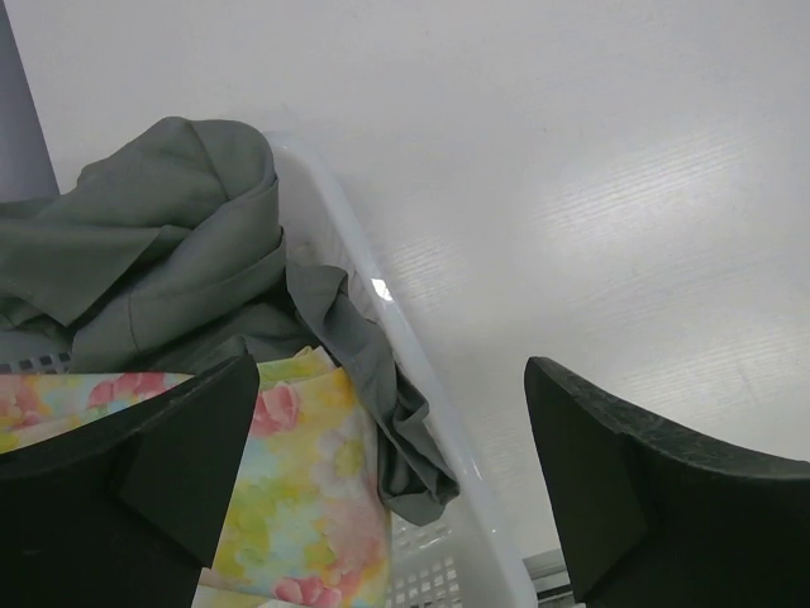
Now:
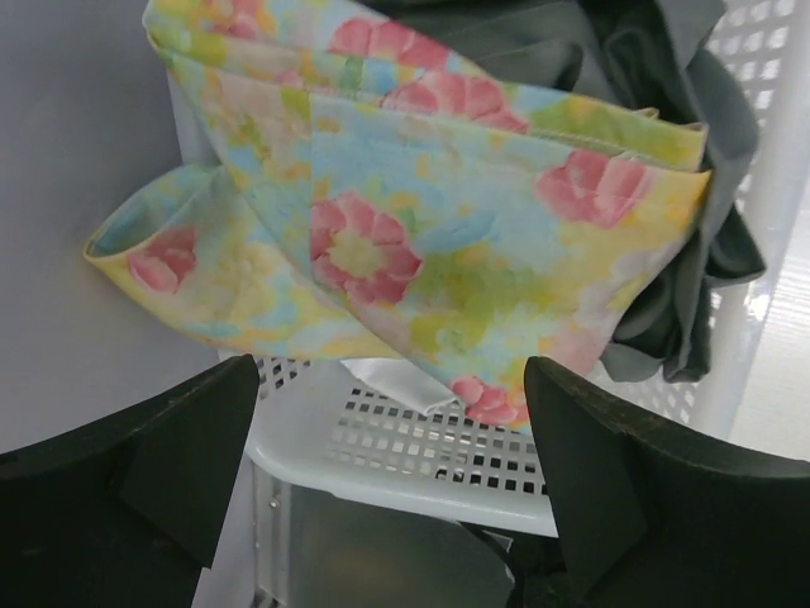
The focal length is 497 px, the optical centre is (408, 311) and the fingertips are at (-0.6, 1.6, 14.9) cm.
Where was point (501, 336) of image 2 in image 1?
[282, 534]
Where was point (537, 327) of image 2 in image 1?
[303, 514]
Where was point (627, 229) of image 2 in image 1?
[306, 423]
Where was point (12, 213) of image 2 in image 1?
out of view
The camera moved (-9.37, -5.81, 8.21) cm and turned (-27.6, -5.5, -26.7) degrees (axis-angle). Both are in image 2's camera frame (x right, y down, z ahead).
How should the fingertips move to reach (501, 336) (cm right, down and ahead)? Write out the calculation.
Same point in image 1: (282, 534)
Lens distortion: small
With the camera's turn undone = (282, 534) rotated by (27.6, 5.5, 26.7) degrees = (311, 225)
Disparity in x = 311 − 501 = -190 px
Pixels from centre = 311 − 408 = -97 px
Depth = (focal length × move right − pixels from centre × move ahead) / disparity = (497 × (-9.37) − (-97) × 8.21) / (-190) = (-4656.89 − (-796.37)) / (-190) = -3860.52 / (-190) = 20.3 cm
Right of the camera = (x − centre x) × depth / focal length = (501 − 408) × 20.3 / 497 = 3.8 cm
Down from the camera = (y − centre y) × depth / focal length = (336 − 311) × 20.3 / 497 = 1.0 cm
From the fingertips = (right, down, depth) − fingertips = (3.8, 1.0, 20.3) − (-0.6, 1.6, 14.9) = (4.4, -0.6, 5.4) cm
Between the fingers? no
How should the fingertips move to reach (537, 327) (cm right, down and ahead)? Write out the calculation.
Same point in image 1: (303, 514)
Lens distortion: small
With the camera's turn undone = (303, 514) rotated by (27.6, 5.5, 26.7) degrees = (334, 218)
Disparity in x = 334 − 537 = -203 px
Pixels from centre = 334 − 408 = -74 px
Depth = (focal length × move right − pixels from centre × move ahead) / disparity = (497 × (-9.37) − (-74) × 8.21) / (-203) = (-4656.89 − (-607.54)) / (-203) = -4049.35 / (-203) = 19.9 cm
Right of the camera = (x − centre x) × depth / focal length = (537 − 408) × 19.9 / 497 = 5.2 cm
Down from the camera = (y − centre y) × depth / focal length = (327 − 311) × 19.9 / 497 = 0.6 cm
From the fingertips = (right, down, depth) − fingertips = (5.2, 0.6, 19.9) − (-0.6, 1.6, 14.9) = (5.8, -1.0, 5.0) cm
Between the fingers? no
